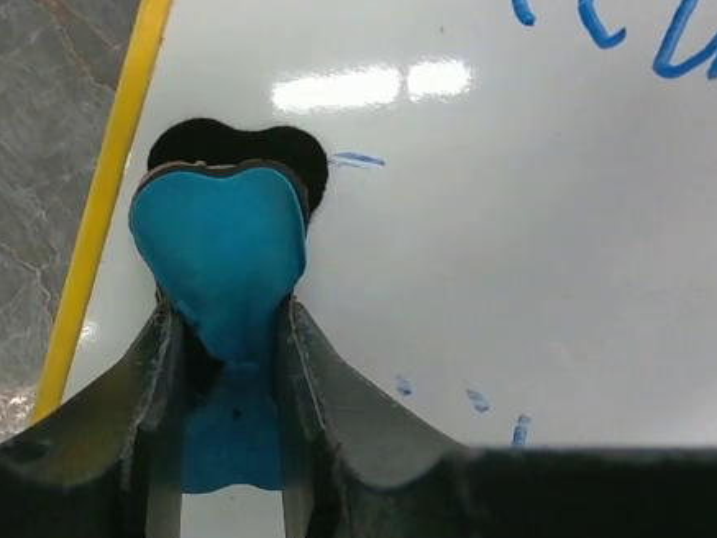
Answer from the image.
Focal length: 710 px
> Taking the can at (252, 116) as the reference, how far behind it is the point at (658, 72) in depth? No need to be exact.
Not in view.
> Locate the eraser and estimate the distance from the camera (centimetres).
(219, 243), 13 centimetres
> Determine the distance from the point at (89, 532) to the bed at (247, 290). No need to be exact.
Not in this picture.
